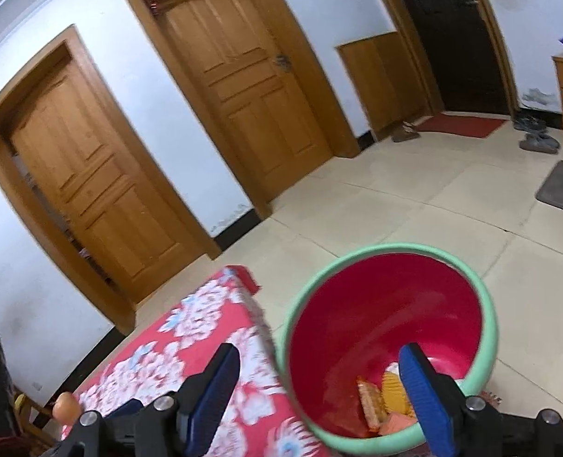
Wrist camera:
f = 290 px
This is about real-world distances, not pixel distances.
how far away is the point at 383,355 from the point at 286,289 Roughly 34.3 inches in a straight line.
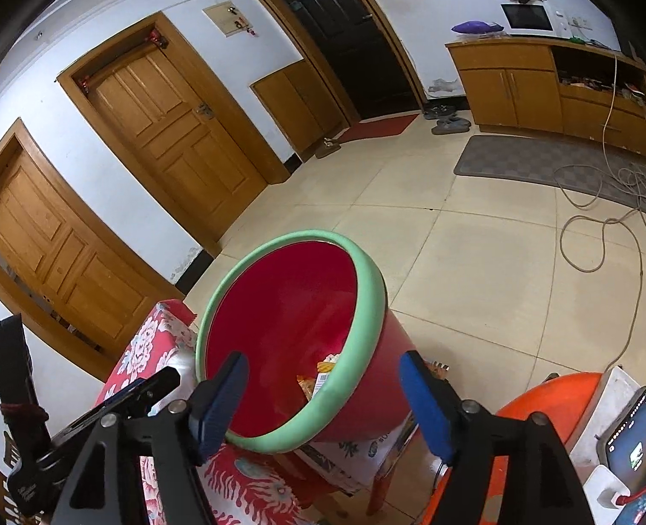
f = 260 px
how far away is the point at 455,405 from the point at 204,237 Roughly 77.8 inches in a straight line.
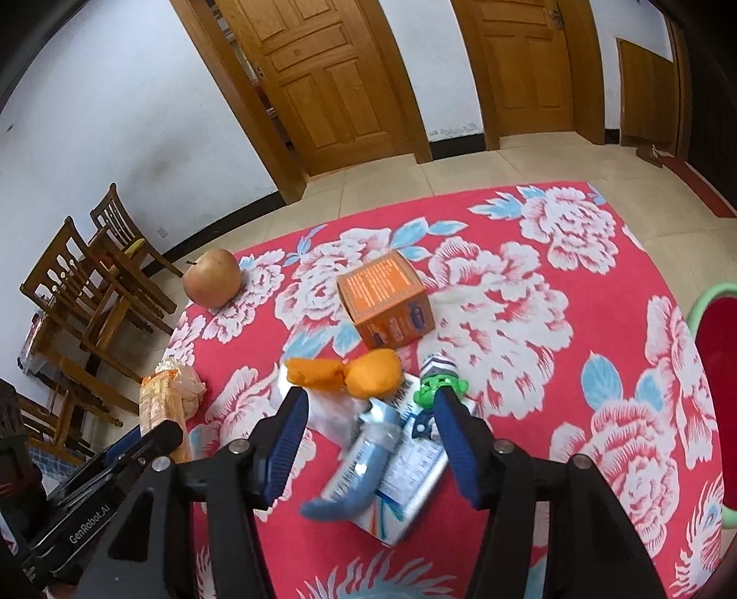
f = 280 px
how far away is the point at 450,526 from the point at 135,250 Roughly 80.5 inches in a straight line.
